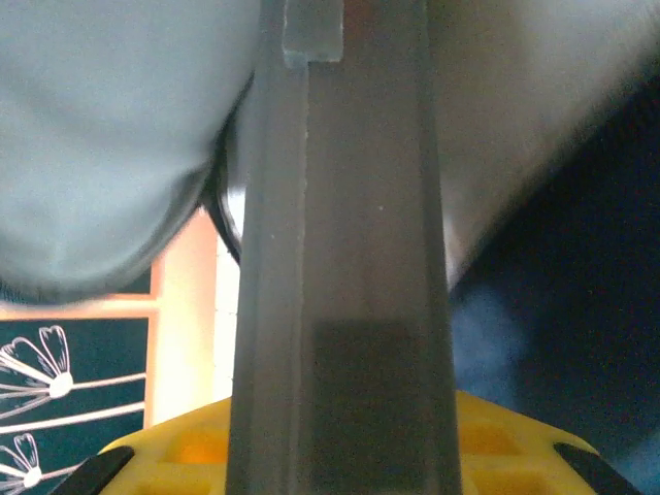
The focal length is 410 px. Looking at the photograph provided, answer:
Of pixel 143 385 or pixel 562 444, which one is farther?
pixel 143 385

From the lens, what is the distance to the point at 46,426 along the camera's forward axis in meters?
0.677

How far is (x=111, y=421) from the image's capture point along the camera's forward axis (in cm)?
72.4

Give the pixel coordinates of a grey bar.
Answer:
(351,237)

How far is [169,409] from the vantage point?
76.3 cm

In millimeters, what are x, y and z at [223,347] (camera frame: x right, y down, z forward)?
(-181, 162, 692)

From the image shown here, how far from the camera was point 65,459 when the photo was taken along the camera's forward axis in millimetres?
683

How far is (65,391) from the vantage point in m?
0.695

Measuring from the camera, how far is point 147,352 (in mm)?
755

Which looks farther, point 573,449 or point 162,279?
point 162,279

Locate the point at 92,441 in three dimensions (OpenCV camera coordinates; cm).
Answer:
(-41.6, 33.3, 70.7)

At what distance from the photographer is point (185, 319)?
782 millimetres

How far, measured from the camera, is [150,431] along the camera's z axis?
0.224 ft

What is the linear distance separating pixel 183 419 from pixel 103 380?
2.556ft

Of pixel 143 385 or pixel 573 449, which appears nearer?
pixel 573 449

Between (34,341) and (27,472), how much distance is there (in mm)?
207

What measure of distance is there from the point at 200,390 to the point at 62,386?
0.761ft

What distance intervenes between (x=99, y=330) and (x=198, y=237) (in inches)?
9.55
